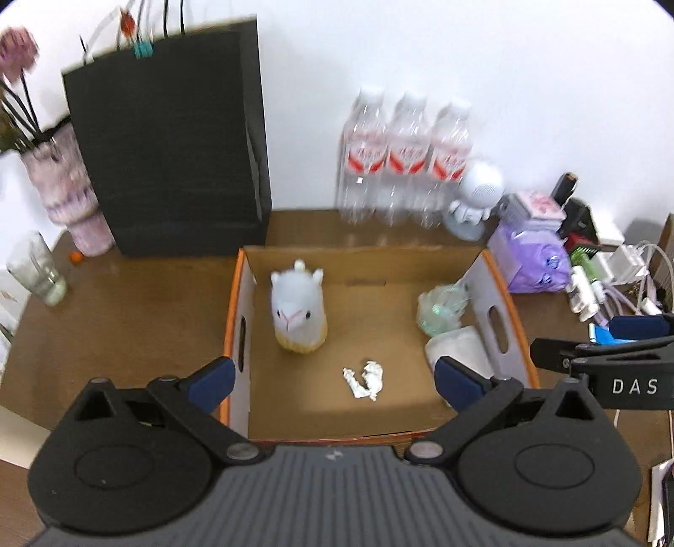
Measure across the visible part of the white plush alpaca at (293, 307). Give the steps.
Actual size ≈ 4.9 cm
Edge pixels: (271, 309), (323, 305)
Apparent size = √((323 − 271)² + (309 − 305)²) = 52 px
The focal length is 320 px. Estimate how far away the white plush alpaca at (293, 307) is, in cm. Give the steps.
Distance from the camera = focal length × actual size / apparent size = 320 × 4.9 / 52 = 30.2 cm
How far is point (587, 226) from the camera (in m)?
0.514
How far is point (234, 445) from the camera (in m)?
0.060
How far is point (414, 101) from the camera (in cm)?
36.0
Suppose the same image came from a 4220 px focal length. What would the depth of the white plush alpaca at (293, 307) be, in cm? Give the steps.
Distance from the camera = focal length × actual size / apparent size = 4220 × 4.9 / 52 = 397.7 cm
